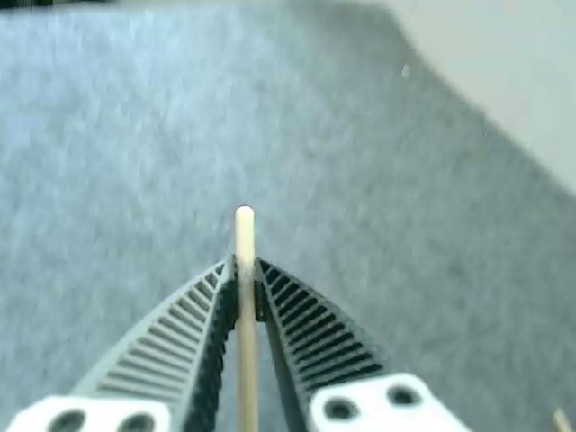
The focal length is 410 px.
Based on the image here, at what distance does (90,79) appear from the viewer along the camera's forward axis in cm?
27.7

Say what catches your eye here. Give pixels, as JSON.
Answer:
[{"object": "single chopstick", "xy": [245, 224]}]

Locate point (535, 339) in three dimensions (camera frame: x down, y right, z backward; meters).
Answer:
(0.081, 0.166, -0.271)

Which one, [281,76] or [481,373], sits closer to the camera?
[481,373]

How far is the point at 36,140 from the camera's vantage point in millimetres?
234

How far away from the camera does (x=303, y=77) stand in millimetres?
380

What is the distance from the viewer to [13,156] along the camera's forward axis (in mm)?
224

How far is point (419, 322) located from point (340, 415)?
192 mm

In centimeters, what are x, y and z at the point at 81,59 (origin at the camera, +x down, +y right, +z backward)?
(-11.1, -14.4, -28.7)

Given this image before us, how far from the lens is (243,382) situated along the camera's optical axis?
0.131 metres

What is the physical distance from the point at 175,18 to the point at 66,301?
27.6cm

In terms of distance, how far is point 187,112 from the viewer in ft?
0.949

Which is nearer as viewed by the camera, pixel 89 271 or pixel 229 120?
pixel 89 271

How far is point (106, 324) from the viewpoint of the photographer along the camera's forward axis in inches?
7.35

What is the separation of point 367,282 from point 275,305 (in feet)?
0.519

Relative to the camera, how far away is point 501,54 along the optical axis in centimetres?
45.4

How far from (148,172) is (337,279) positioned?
0.132 metres

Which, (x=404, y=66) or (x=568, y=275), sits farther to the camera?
(x=404, y=66)
